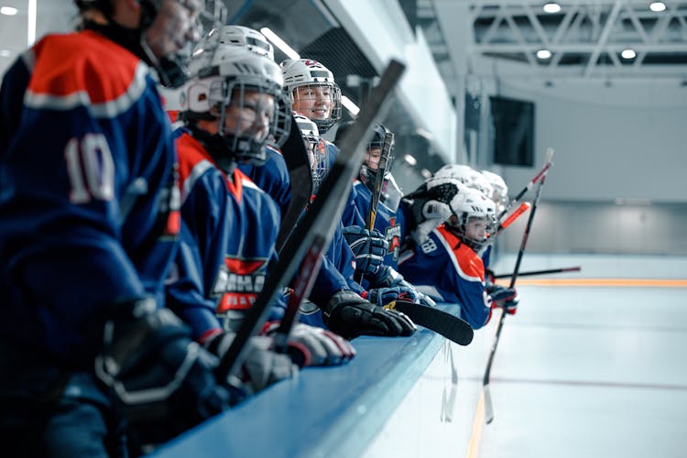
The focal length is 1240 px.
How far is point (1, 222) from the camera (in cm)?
240.5
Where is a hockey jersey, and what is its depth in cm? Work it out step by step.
Position in the image: (220, 239)
Endpoints: (194, 138), (211, 329)
Apparent size = sqrt((211 - 194)^2 + (329 - 138)^2) = 192 px
True size ≈ 47.7 cm
Distance = focal length * true size / apparent size = 1240 * 47.7 / 192 = 308.1 cm
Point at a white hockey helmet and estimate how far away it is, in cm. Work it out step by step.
Position in the image: (232, 89)
Endpoints: (206, 42), (265, 158)
Apparent size = sqrt((265 - 206)^2 + (158 - 42)^2) = 130 px
True size ≈ 33.4 cm
Distance = focal length * true size / apparent size = 1240 * 33.4 / 130 = 318.6 cm
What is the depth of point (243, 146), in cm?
314.9
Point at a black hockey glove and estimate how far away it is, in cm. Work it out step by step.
Position in the image: (157, 372)
Endpoints: (116, 306), (190, 427)
Apparent size = sqrt((190 - 116)^2 + (427 - 306)^2) = 142 px
True size ≈ 27.7 cm
Distance = focal length * true size / apparent size = 1240 * 27.7 / 142 = 241.9 cm
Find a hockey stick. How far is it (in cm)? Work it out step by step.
Position in the image: (312, 228)
Endpoints: (224, 376), (400, 63)
Apparent size = sqrt((400 - 224)^2 + (376 - 63)^2) = 359 px
True size ≈ 77.5 cm
Distance = focal length * true size / apparent size = 1240 * 77.5 / 359 = 267.7 cm
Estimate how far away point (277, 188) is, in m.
3.91
